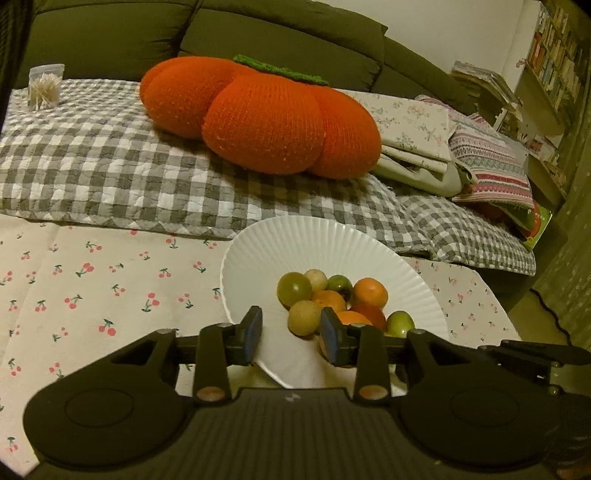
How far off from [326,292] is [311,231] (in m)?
0.085

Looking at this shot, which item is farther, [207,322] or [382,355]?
[207,322]

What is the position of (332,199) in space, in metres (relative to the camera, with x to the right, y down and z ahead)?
(0.051, -0.062, 0.343)

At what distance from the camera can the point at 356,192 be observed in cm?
37.9

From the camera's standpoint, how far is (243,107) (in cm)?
23.8

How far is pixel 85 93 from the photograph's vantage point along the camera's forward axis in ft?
1.260

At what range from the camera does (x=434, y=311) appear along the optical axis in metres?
0.244

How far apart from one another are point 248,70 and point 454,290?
1.343 feet

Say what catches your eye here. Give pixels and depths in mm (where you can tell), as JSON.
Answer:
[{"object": "tan fruit", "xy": [304, 317], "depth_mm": 198}, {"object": "plate", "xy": [332, 240], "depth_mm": 296}, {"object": "toothpick jar", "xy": [44, 90]}]

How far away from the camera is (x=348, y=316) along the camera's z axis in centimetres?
18.8

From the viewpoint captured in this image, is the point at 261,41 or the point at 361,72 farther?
the point at 361,72

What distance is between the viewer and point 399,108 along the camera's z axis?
0.563 meters

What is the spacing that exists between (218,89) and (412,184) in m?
0.431

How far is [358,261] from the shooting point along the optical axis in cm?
29.2

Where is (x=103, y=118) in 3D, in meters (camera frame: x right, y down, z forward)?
(-0.245, -0.169, 0.266)

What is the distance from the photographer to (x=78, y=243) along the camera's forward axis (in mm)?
206

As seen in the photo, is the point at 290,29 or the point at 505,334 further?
the point at 290,29

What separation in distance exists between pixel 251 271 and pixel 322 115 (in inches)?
7.57
